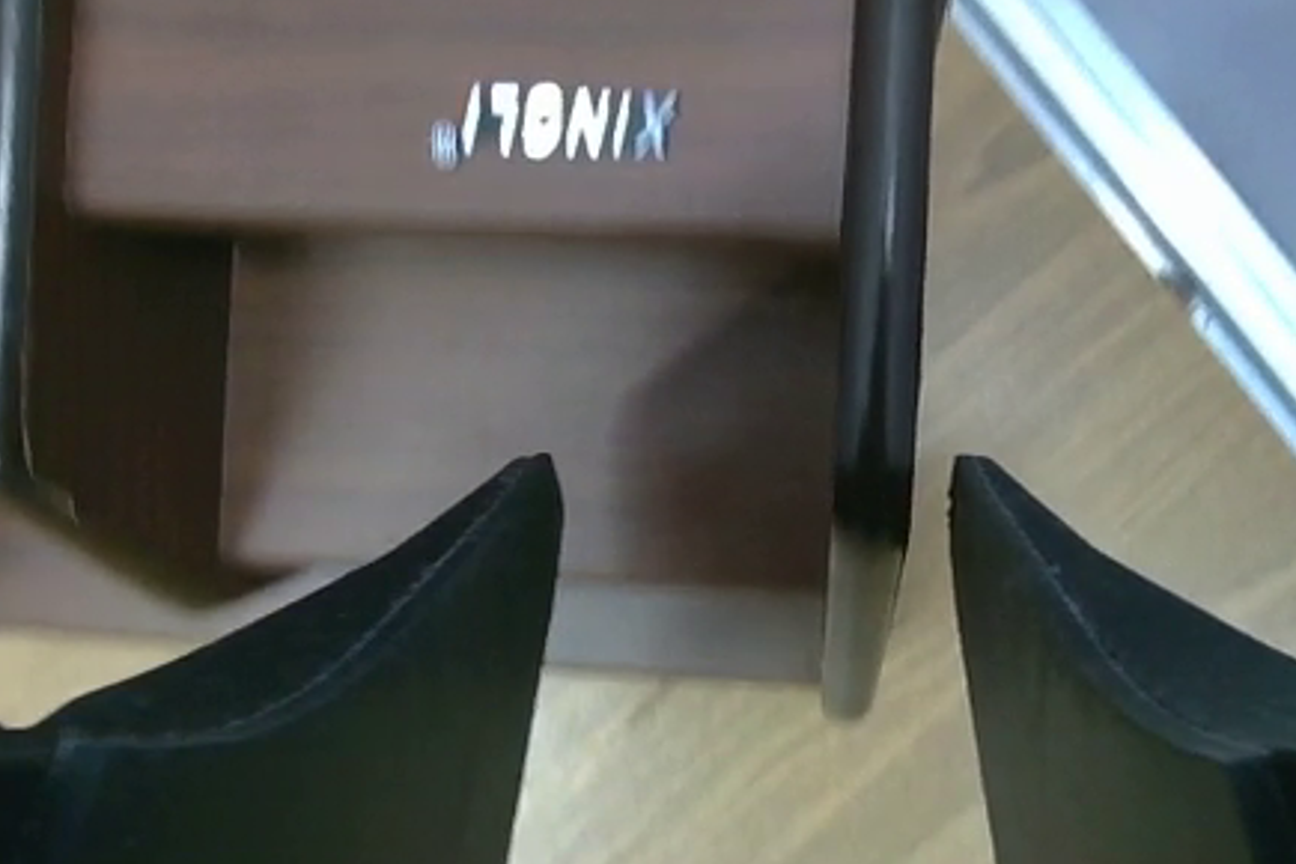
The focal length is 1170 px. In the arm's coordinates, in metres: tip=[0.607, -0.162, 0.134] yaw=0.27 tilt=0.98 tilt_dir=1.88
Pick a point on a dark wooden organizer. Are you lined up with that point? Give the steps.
Dark wooden organizer: at (275, 329)
Where the gripper would land, going straight down: (767, 483)
Gap right in the picture ≈ -0.075 m
Gap up in the picture ≈ 0.024 m
Picture right, in the arm's axes = (cos(yaw), sin(yaw)) = (cos(0.27), sin(0.27)) = (0.964, 0.267)
Picture up, in the arm's axes = (-sin(yaw), cos(yaw)) = (-0.267, 0.964)
Move = gap right · picture right + gap up · picture up = -0.075 · (0.964, 0.267) + 0.024 · (-0.267, 0.964) = (-0.079, 0.003) m
Target = tip + move = (0.607, -0.162) + (-0.079, 0.003) = (0.528, -0.159) m
Length of the move = √((-0.079)² + 0.003²) = 0.079 m
Lined up (within 0.02 m)? 0.079 ≥ 0.02, so no
